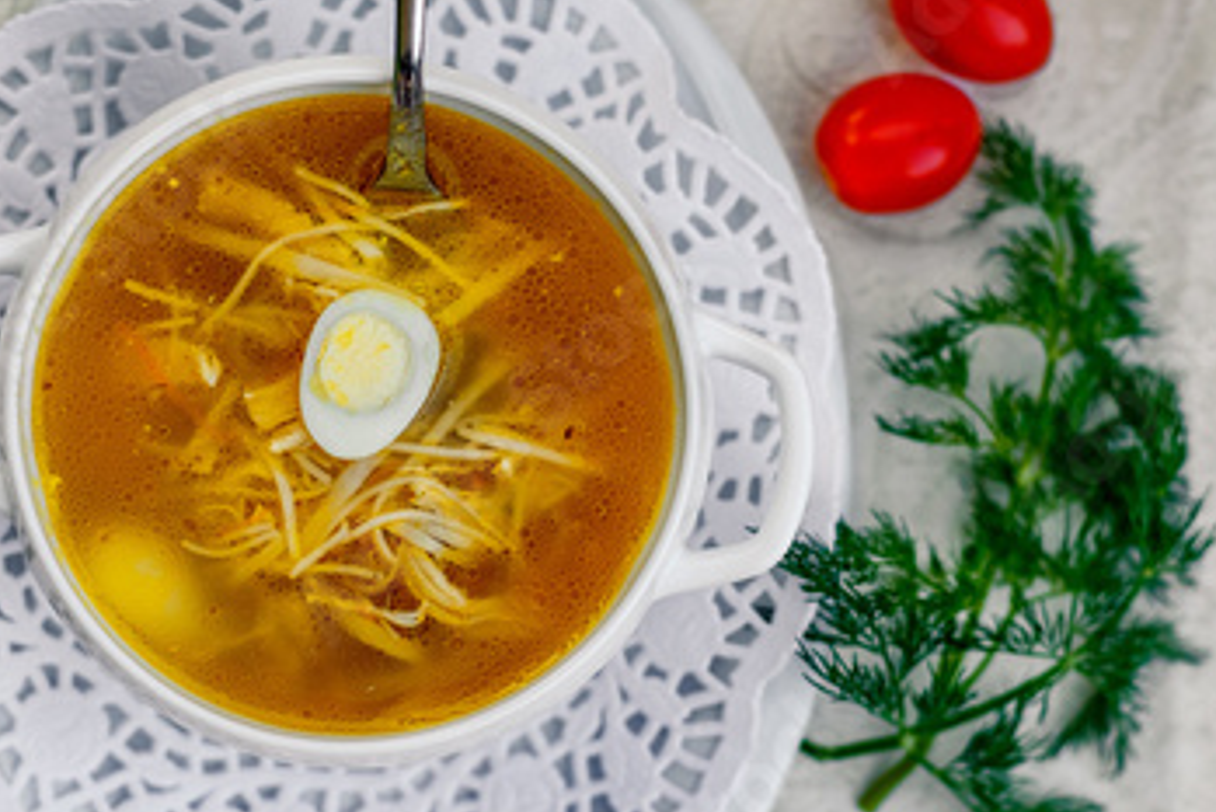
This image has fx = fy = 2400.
To grasp the boiled egg half near (367, 371), the gripper must open about 2.1 cm.
The distance between the lens and the red cherry tomato near (897, 141) is 47.3 cm.
In this image, the depth of the boiled egg half near (367, 371) is roughly 39.0 cm.
